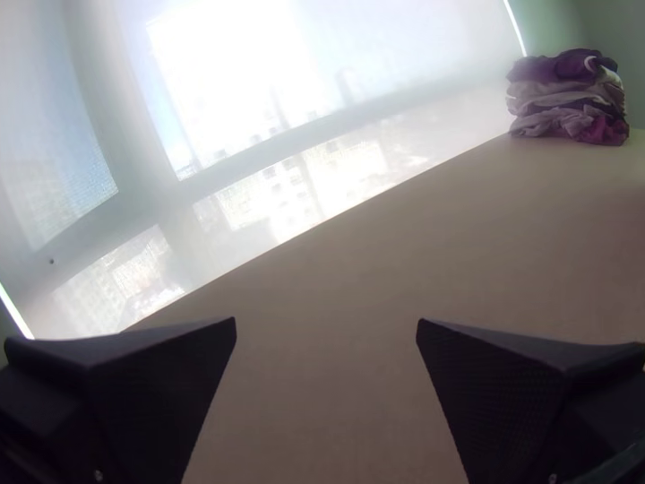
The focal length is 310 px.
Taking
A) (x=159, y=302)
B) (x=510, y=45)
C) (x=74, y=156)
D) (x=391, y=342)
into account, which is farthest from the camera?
(x=510, y=45)

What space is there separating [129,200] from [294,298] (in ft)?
1.55

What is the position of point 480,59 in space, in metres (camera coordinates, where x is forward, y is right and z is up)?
(0.789, 0.515, 0.601)

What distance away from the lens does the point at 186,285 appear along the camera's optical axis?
2.189 feet

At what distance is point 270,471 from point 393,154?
755mm

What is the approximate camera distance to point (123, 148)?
546 millimetres

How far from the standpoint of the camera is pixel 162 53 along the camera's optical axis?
0.52 metres

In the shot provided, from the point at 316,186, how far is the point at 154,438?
69.5 centimetres

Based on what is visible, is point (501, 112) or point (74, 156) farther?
point (501, 112)

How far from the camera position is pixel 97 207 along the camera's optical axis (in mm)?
551

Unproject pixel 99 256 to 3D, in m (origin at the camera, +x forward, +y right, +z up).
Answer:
(0.575, -0.509, -0.031)

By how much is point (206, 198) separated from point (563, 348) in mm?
679

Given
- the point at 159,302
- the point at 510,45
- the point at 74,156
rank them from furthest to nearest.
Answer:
1. the point at 510,45
2. the point at 159,302
3. the point at 74,156

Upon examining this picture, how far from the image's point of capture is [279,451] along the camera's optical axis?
18.1 cm

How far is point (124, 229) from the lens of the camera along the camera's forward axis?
1.925 feet

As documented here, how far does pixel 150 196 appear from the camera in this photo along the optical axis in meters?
0.59

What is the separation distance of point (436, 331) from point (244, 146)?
0.64 metres

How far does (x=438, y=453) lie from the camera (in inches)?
5.60

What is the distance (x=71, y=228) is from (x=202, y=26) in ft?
1.78

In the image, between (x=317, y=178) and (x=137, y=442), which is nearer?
(x=137, y=442)

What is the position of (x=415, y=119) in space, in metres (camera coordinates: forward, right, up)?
(0.772, 0.252, 0.334)

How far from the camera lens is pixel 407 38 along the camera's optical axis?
2.280ft

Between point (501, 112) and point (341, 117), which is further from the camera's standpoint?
point (501, 112)
